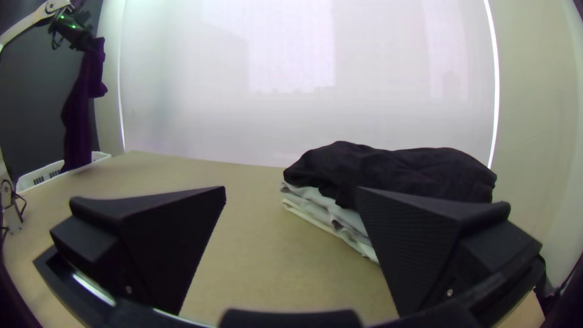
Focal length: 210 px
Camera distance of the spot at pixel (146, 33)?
79.7 centimeters

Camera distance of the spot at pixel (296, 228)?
31.3 centimeters

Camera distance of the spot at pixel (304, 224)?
32.4 centimeters

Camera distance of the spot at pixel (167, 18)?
74.7 centimeters

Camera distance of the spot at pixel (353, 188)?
24.4 centimeters

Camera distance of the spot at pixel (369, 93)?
60.9 centimeters

